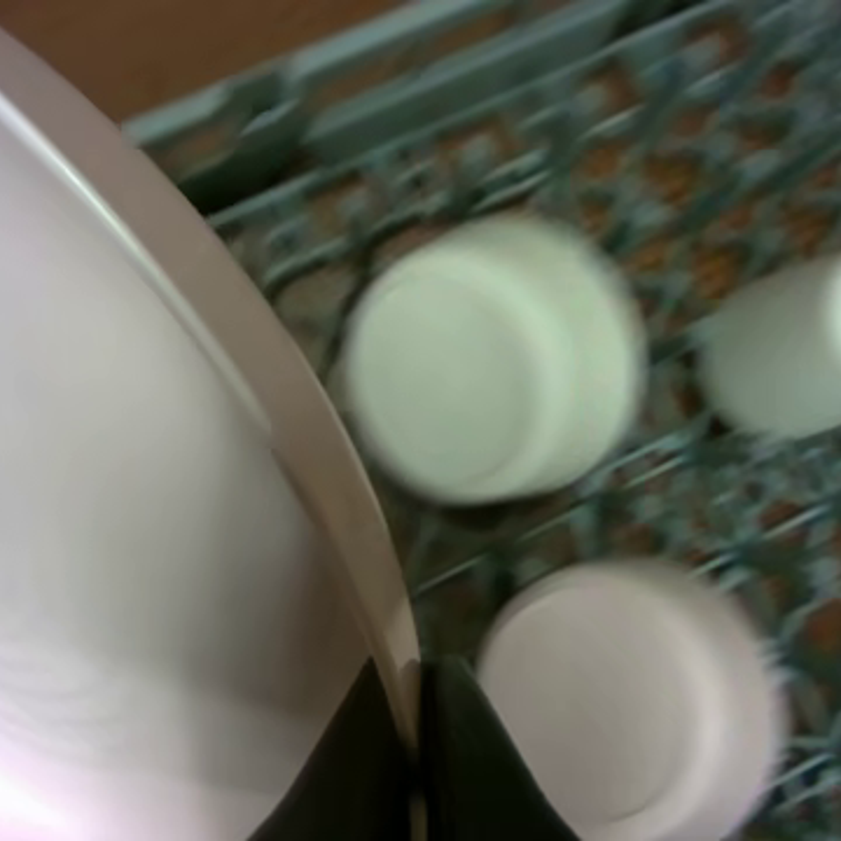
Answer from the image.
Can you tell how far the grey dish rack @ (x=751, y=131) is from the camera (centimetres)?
The grey dish rack @ (x=751, y=131) sits about 39.9 cm away.
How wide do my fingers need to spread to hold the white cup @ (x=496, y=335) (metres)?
Around 0.118 m across.
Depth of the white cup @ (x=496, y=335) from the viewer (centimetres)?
It's 27.4 cm away.
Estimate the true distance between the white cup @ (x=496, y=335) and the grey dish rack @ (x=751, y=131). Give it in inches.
Just about 9.1 in.
